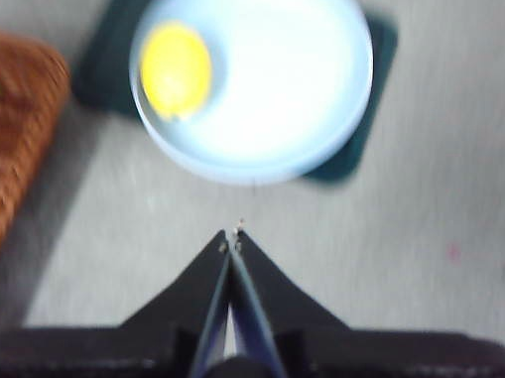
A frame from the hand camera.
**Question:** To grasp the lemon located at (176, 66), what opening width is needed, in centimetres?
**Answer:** 5.5 cm

